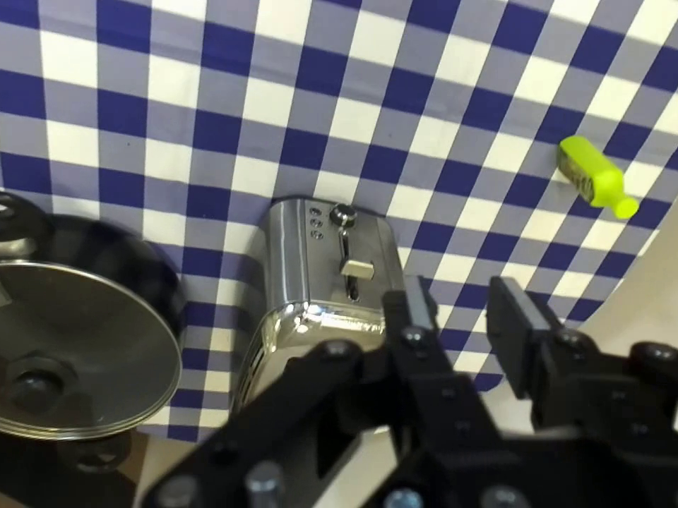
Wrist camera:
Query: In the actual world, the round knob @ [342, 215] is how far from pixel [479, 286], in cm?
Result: around 25.0 centimetres
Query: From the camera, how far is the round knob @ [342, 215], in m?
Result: around 0.518 metres
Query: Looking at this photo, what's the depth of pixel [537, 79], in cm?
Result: around 51.5 centimetres
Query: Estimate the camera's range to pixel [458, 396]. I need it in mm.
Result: around 96 millimetres
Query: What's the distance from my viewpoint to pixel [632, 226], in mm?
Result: around 636 millimetres
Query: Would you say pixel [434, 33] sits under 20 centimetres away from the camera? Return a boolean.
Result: false
